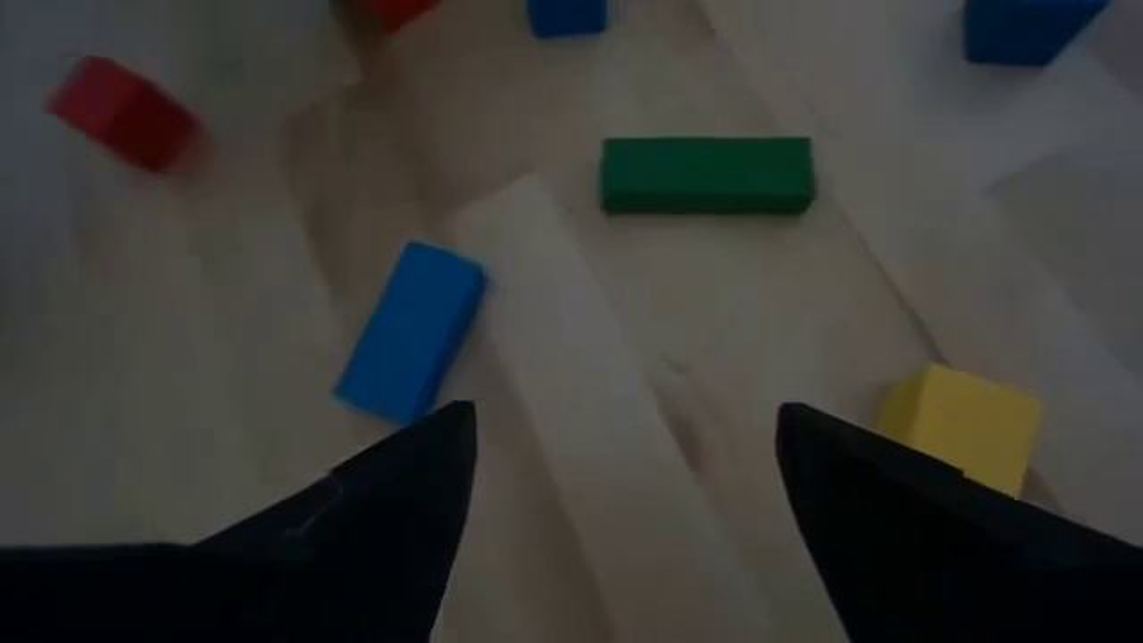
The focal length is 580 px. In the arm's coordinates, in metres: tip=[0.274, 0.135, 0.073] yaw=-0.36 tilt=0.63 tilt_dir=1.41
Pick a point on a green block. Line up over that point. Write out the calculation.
Green block: pixel (665, 175)
Where the gripper would land: (645, 448)
Offset right in the image: about 0.009 m
Offset up in the image: about 0.094 m
Image right, in the arm's axes = (cos(yaw), sin(yaw)) = (cos(-0.36), sin(-0.36)) = (0.936, -0.352)
Image up, in the arm's axes = (-sin(yaw), cos(yaw)) = (0.352, 0.936)
Move = offset right * image right + offset up * image up = 0.009 * (0.936, -0.352) + 0.094 * (0.352, 0.936) = (0.042, 0.085) m
Goal = tip + move = (0.274, 0.135) + (0.042, 0.085) = (0.316, 0.220) m
Distance to move = sqrt(0.042^2 + 0.085^2) = 0.095 m
Already lined up (within 0.02 m)? 0.095 >= 0.02, so no
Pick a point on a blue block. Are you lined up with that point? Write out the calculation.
Blue block: pixel (411, 340)
Where the gripper would land: (645, 448)
Offset right in the image: about -0.080 m
Offset up in the image: about 0.036 m
Image right, in the arm's axes = (cos(yaw), sin(yaw)) = (cos(-0.36), sin(-0.36)) = (0.936, -0.352)
Image up, in the arm's axes = (-sin(yaw), cos(yaw)) = (0.352, 0.936)
Move = offset right * image right + offset up * image up = -0.080 * (0.936, -0.352) + 0.036 * (0.352, 0.936) = (-0.062, 0.062) m
Goal = tip + move = (0.274, 0.135) + (-0.062, 0.062) = (0.212, 0.197) m
Distance to move = sqrt((-0.062)^2 + 0.062^2) = 0.088 m
Lined up (within 0.02 m)? 0.088 >= 0.02, so no
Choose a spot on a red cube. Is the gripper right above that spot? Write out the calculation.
Red cube: pixel (109, 100)
Where the gripper would land: (645, 448)
Offset right in the image: about -0.206 m
Offset up in the image: about 0.132 m
Image right, in the arm's axes = (cos(yaw), sin(yaw)) = (cos(-0.36), sin(-0.36)) = (0.936, -0.352)
Image up, in the arm's axes = (-sin(yaw), cos(yaw)) = (0.352, 0.936)
Move = offset right * image right + offset up * image up = -0.206 * (0.936, -0.352) + 0.132 * (0.352, 0.936) = (-0.146, 0.196) m
Goal = tip + move = (0.274, 0.135) + (-0.146, 0.196) = (0.128, 0.331) m
Distance to move = sqrt((-0.146)^2 + 0.196^2) = 0.244 m
Lined up (within 0.02 m)? 0.244 >= 0.02, so no
